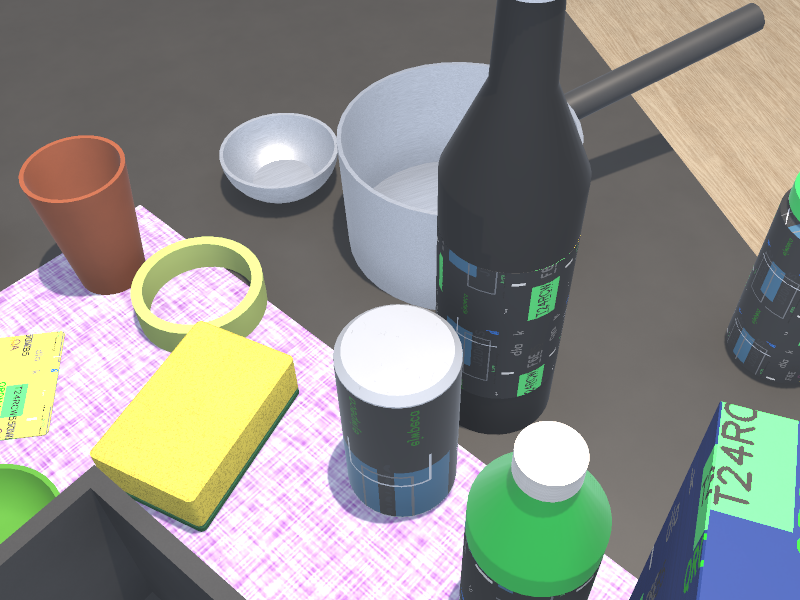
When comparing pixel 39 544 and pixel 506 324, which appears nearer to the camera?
pixel 39 544

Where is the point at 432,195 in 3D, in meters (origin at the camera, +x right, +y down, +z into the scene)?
(0.026, -0.084, 0.684)

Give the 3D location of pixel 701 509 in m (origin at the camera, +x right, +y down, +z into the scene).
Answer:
(0.107, 0.074, 0.303)

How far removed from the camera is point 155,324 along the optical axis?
574 mm

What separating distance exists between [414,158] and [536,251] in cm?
30.4

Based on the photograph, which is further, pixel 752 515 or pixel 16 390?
pixel 16 390

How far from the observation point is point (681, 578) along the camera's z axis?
310 mm

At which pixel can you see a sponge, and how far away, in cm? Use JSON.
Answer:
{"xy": [198, 424], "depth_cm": 50.3}

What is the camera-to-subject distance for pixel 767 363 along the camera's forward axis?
1.796 feet

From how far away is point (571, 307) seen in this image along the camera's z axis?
60.9 centimetres

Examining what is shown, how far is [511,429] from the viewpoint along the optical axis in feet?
1.767

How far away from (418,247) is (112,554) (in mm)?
264

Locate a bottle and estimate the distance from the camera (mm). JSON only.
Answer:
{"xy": [535, 521], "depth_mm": 350}

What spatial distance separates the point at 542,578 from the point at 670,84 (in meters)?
1.810

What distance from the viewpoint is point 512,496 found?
354mm

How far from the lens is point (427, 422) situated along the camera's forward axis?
0.429 m

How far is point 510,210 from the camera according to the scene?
399 millimetres

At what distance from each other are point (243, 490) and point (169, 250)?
0.196 m

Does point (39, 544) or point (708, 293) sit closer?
point (39, 544)
